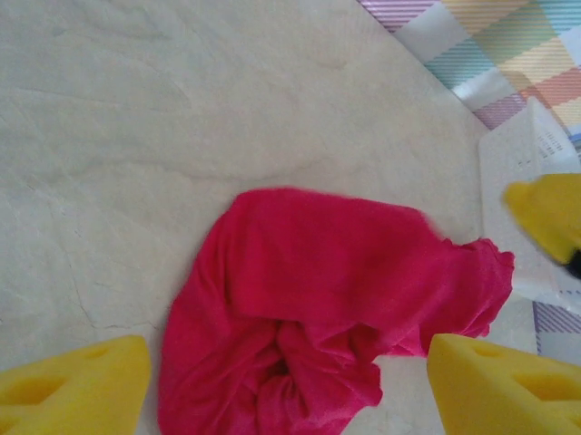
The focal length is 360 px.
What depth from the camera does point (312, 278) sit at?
0.286m

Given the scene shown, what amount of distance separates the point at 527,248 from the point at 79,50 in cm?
60.5

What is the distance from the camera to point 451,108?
0.635 m

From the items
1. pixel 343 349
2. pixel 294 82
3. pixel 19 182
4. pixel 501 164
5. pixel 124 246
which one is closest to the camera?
pixel 19 182

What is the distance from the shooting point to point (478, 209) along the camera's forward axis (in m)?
0.624

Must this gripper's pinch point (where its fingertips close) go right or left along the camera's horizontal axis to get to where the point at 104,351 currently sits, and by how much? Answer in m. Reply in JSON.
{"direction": "left", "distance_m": 0.041}

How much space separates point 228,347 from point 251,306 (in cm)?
3.4

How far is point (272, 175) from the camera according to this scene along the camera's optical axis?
1.126ft

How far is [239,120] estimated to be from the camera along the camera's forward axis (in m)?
0.330

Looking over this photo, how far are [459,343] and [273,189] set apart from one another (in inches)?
9.81

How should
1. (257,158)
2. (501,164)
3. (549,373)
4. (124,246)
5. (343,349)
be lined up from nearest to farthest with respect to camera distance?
(549,373) → (124,246) → (343,349) → (257,158) → (501,164)

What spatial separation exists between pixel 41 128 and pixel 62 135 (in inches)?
0.47

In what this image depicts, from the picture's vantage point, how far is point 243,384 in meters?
0.268

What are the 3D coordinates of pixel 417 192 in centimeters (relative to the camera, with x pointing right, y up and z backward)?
(18.7, 3.7, -50.4)

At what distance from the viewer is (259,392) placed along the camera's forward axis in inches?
10.72

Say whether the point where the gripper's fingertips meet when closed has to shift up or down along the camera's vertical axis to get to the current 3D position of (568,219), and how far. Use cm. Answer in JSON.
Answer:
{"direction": "up", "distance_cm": 3.5}

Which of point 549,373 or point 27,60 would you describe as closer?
point 549,373

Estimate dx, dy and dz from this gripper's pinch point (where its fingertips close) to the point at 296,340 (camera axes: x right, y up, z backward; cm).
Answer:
(0.8, -6.2, -19.1)

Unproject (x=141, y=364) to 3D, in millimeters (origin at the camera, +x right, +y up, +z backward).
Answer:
(-36, -37, -89)

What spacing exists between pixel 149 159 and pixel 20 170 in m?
0.081

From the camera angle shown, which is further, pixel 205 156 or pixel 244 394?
pixel 205 156

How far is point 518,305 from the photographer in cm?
65.8

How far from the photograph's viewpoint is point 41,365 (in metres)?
0.073

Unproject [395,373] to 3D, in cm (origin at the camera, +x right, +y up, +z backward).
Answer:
(12.4, -17.6, -40.0)

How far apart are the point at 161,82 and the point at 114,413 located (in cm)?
26.9

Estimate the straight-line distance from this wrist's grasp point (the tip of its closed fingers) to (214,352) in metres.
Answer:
0.183

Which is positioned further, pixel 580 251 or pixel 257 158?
pixel 257 158
